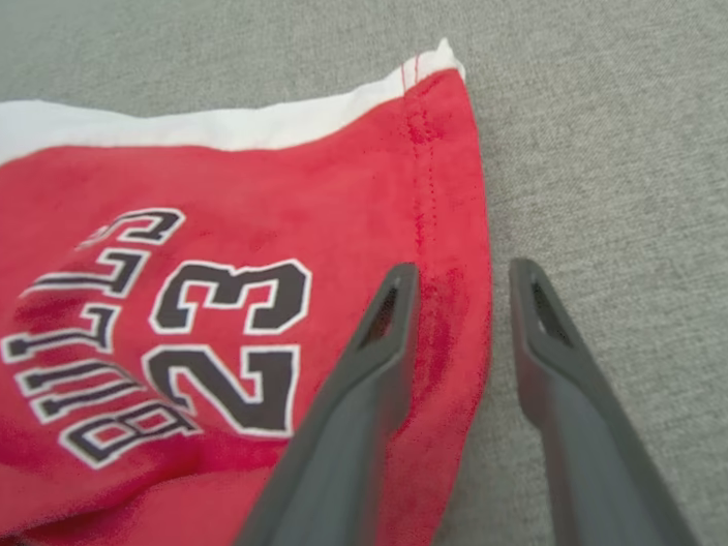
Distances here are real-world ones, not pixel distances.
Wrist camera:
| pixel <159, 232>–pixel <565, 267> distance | 9.4 centimetres. |
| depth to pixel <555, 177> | 12.6 centimetres. |
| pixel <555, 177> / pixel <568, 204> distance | 0.9 centimetres. |
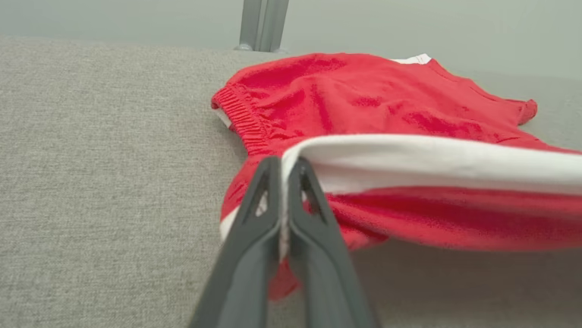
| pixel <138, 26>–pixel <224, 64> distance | 37.1 centimetres. |
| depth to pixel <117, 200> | 18.8 centimetres. |
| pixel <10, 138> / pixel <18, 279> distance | 9.9 centimetres. |
